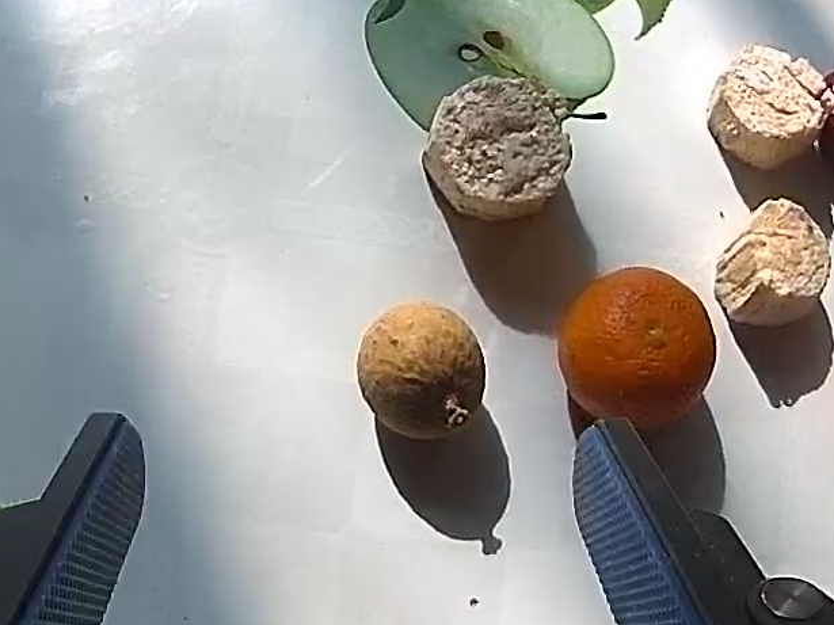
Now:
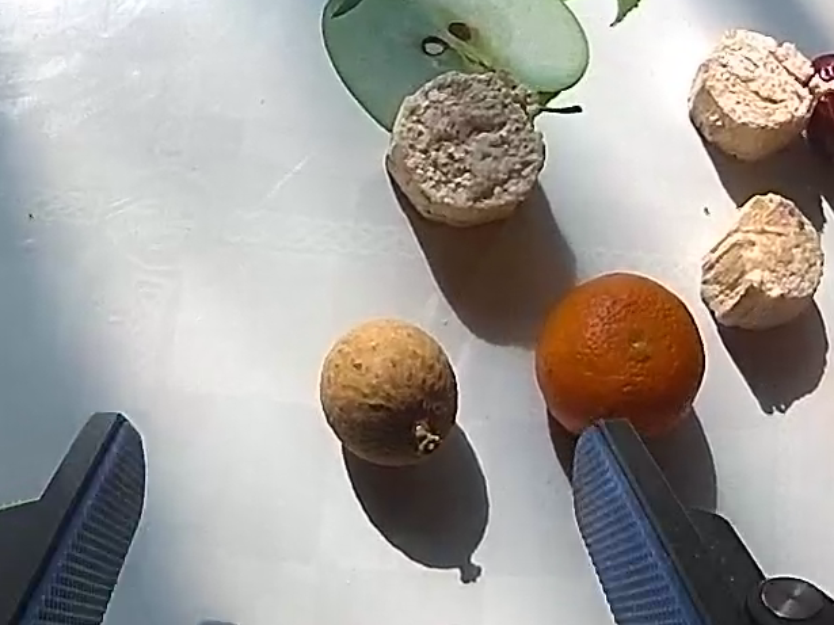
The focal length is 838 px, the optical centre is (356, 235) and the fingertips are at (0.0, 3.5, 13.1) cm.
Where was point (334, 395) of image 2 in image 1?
[371, 370]
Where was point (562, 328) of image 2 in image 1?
[583, 317]
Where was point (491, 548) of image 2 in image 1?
[512, 522]
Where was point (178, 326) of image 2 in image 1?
[224, 305]
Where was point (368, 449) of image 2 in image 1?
[400, 422]
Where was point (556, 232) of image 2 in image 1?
[580, 228]
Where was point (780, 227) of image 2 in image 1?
[790, 230]
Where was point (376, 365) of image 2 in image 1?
[411, 342]
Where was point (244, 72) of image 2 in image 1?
[292, 73]
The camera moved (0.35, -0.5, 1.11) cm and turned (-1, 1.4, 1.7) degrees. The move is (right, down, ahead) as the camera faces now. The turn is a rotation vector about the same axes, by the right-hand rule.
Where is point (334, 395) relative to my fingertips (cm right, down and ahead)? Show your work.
In image 1: (371, 370)
Lens distortion: small
Without the rotation = (371, 370) rotated by (1, -1.4, -1.7) degrees = (354, 355)
Disparity in y = 355 - 395 = -40 px
Pixels from centre = 355 - 235 = 120 px
Depth = (focal length * move down - pixels from centre * move ahead) / disparity = (838 * (-0.5) - 120 * 1.11) / (-40) = (-419 - 133.2) / (-40) = -552.2 / (-40) = 13.8 cm
Right of the camera = (x - centre x) * depth / focal length = (334 - 356) * 13.8 / 838 = -0.4 cm
Down from the camera = (y - centre y) * depth / focal length = (395 - 235) * 13.8 / 838 = 2.6 cm
Offset = (right, down, depth) - fingertips = (-0.4, 2.6, 13.8) - (0.0, 3.5, 13.1) = (-0.4, -0.9, 0.7) cm
Would closing now pinch that exact spot? maybe
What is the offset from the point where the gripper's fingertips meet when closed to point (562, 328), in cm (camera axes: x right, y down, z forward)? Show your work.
In image 1: (583, 317)
Lens distortion: small
Without the rotation = (583, 317) rotated by (1, -1.4, -1.7) degrees = (563, 295)
Disparity in y = 295 - 328 = -33 px
Pixels from centre = 295 - 235 = 60 px
Depth = (focal length * move down - pixels from centre * move ahead) / disparity = (838 * (-0.5) - 60 * 1.11) / (-33) = (-419 - 66.6) / (-33) = -485.6 / (-33) = 14.7 cm
Right of the camera = (x - centre x) * depth / focal length = (562 - 356) * 14.7 / 838 = 3.6 cm
Down from the camera = (y - centre y) * depth / focal length = (328 - 235) * 14.7 / 838 = 1.6 cm
Offset = (right, down, depth) - fingertips = (3.6, 1.6, 14.7) - (0.0, 3.5, 13.1) = (3.6, -1.9, 1.6) cm
Would closing now pinch that exact spot? no
